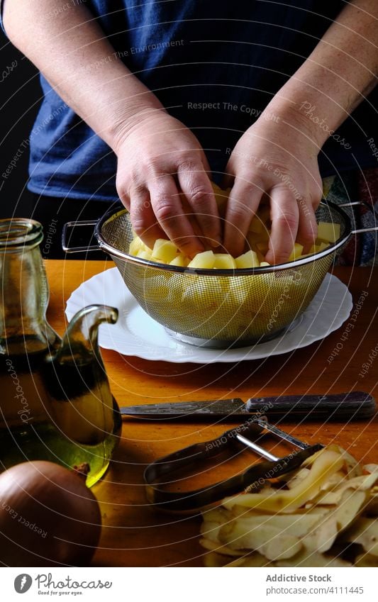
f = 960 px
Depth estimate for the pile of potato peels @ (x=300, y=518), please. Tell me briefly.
Approximately 657 mm.
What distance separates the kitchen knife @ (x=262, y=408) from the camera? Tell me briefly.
I'd estimate 808 mm.
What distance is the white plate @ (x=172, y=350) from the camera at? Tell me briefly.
It's about 924 mm away.
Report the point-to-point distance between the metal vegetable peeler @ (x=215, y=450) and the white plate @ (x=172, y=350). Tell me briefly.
Around 186 mm.
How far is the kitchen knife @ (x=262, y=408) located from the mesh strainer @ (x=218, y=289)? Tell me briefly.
Roughly 130 mm in a straight line.
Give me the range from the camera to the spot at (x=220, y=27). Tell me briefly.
I'd estimate 1094 mm.
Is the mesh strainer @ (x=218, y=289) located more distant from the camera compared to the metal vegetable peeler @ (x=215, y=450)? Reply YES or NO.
YES
